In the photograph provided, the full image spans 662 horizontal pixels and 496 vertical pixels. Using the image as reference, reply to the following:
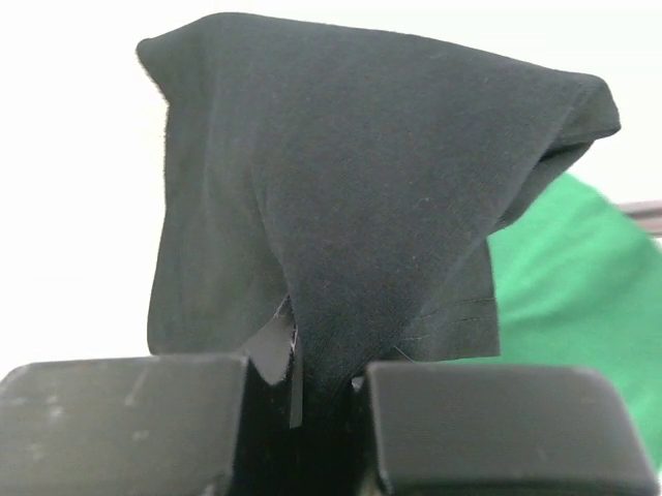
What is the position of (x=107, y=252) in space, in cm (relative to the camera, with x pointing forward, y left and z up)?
(29.4, 16.5, -0.4)

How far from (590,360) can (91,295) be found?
34.7 centimetres

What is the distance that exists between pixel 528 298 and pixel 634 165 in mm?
134

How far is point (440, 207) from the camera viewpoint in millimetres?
106

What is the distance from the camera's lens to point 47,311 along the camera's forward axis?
0.29 meters

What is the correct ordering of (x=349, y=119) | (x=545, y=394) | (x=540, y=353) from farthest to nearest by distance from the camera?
(x=540, y=353) → (x=349, y=119) → (x=545, y=394)

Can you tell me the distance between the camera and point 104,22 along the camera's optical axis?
0.30 m

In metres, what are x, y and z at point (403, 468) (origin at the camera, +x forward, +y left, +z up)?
(0.033, -0.006, -0.018)

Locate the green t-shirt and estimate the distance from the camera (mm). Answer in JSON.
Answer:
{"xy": [569, 310], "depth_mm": 268}

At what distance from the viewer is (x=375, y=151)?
0.379ft

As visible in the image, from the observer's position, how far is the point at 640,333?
27.1 cm

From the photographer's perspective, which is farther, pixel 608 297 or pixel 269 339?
pixel 608 297

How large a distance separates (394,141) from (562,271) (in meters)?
0.21

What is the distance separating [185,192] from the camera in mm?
252

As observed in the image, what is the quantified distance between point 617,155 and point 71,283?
0.41 meters

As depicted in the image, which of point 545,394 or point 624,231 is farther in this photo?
point 624,231

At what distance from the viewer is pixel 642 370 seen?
0.864ft

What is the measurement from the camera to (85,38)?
30.2cm

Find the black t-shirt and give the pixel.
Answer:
(362, 186)
